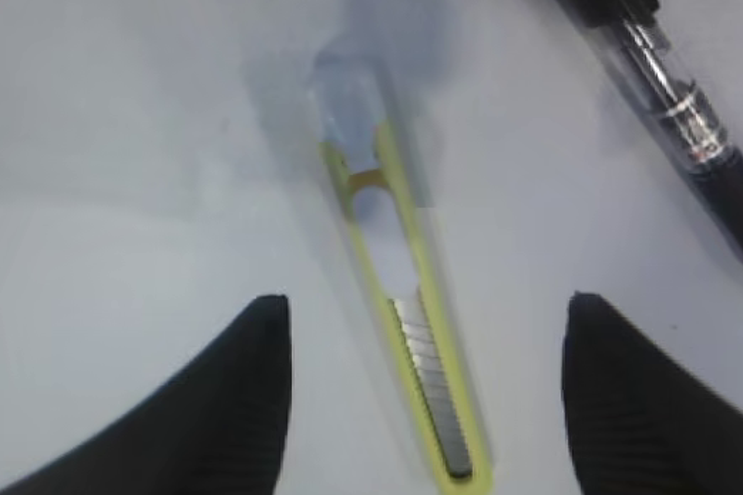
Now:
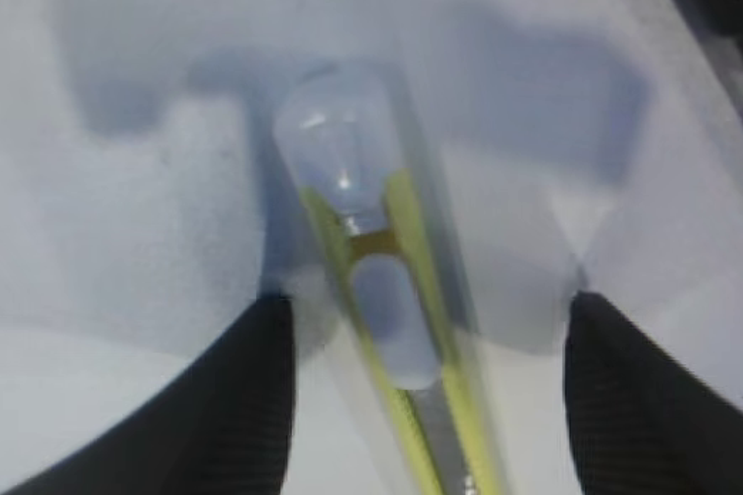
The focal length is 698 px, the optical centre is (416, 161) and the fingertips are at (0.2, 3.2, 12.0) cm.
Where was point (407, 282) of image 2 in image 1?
[393, 208]
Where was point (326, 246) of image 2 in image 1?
[334, 183]
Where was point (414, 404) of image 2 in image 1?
[398, 311]
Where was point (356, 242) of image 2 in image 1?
[356, 178]
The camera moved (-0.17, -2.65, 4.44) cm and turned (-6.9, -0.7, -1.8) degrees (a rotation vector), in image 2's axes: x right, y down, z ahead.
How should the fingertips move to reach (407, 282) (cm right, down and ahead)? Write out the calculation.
In image 1: (393, 208)
Lens distortion: small
Corrected for the turn = (393, 208) rotated by (6.9, 0.7, 1.8) degrees = (401, 123)
Shift in y = 123 - 282 = -159 px
Pixels from centre = 123 - 161 = -38 px
Depth = (focal length * move down - pixels from centre * move ahead) / shift = (698 * (-2.65) - (-38) * 4.44) / (-159) = (-1849.7 - (-168.72)) / (-159) = -1680.98 / (-159) = 10.6 cm
Right of the camera = (x - centre x) * depth / focal length = (407 - 416) * 10.6 / 698 = -0.1 cm
Down from the camera = (y - centre y) * depth / focal length = (282 - 161) * 10.6 / 698 = 1.8 cm
Offset = (right, down, depth) - fingertips = (-0.1, 1.8, 10.6) - (0.2, 3.2, 12.0) = (-0.3, -1.4, -1.4) cm
Would the fingertips close on that exact spot? maybe
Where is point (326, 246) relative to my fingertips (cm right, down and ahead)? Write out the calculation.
In image 1: (334, 183)
Lens distortion: small
Corrected for the turn = (334, 183) rotated by (6.9, 0.7, 1.8) degrees = (343, 96)
Shift in y = 96 - 246 = -150 px
Pixels from centre = 96 - 161 = -65 px
Depth = (focal length * move down - pixels from centre * move ahead) / shift = (698 * (-2.65) - (-65) * 4.44) / (-150) = (-1849.7 - (-288.6)) / (-150) = -1561.1 / (-150) = 10.4 cm
Right of the camera = (x - centre x) * depth / focal length = (326 - 416) * 10.4 / 698 = -1.3 cm
Down from the camera = (y - centre y) * depth / focal length = (246 - 161) * 10.4 / 698 = 1.3 cm
Offset = (right, down, depth) - fingertips = (-1.3, 1.3, 10.4) - (0.2, 3.2, 12.0) = (-1.5, -1.9, -1.6) cm
Would the fingertips close on that exact spot? no
